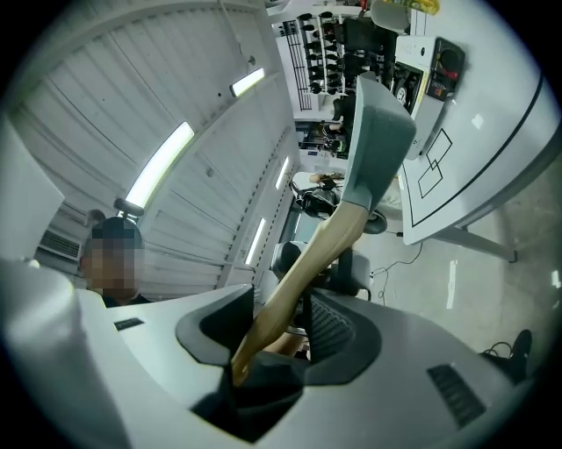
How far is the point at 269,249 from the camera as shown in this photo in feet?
14.065

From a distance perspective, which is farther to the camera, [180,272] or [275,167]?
[275,167]

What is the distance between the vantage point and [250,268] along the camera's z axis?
3824mm

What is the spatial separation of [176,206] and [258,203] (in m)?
1.927

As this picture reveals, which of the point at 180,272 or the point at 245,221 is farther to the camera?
the point at 245,221

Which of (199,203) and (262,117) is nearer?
(199,203)

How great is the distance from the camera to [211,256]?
2.324 m

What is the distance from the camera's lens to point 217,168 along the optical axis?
6.703 ft

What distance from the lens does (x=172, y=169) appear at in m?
1.205

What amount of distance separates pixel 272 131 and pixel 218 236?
3.224m

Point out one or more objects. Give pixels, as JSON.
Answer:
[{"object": "pan", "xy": [378, 131]}]

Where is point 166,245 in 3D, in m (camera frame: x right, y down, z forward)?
(-1.569, 0.324, 1.468)

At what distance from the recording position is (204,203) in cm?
195.7

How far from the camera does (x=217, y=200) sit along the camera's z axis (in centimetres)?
220.9

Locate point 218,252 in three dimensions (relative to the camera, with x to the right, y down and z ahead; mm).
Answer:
(-1254, 598, 2475)

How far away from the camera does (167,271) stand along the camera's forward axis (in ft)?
4.951

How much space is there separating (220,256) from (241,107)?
10.084 ft

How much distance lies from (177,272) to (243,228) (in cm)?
163.9
